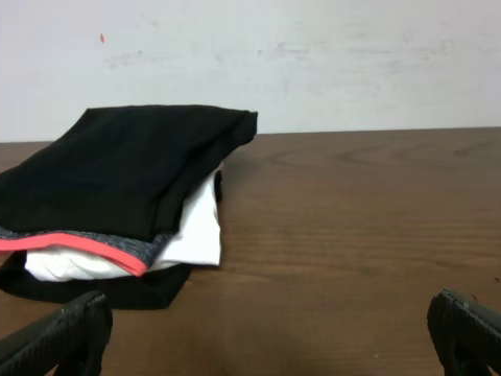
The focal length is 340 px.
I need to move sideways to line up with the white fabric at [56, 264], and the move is 182 millimeters left.
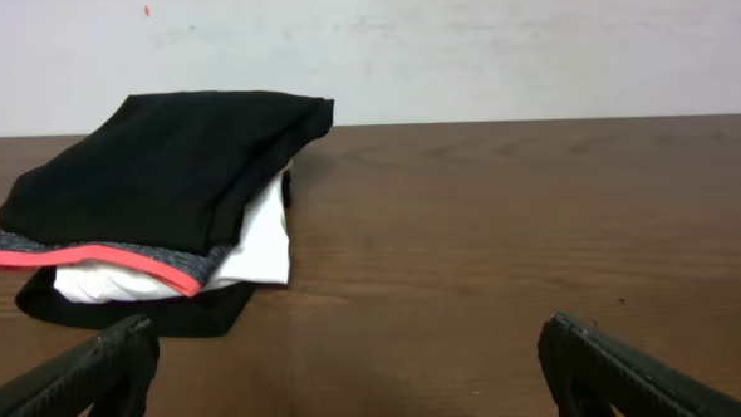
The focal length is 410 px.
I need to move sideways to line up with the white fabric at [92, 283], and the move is 182 millimeters left.
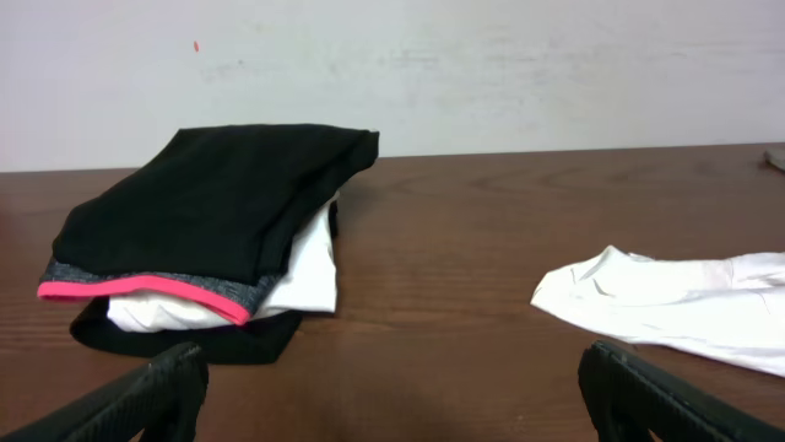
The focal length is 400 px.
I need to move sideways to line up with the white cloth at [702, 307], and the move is 245 millimeters right.
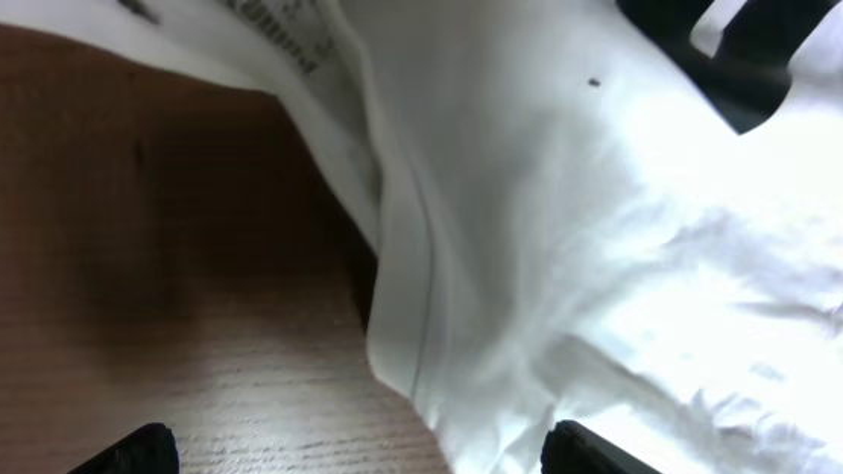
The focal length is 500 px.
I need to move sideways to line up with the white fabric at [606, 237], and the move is 65 millimeters right.
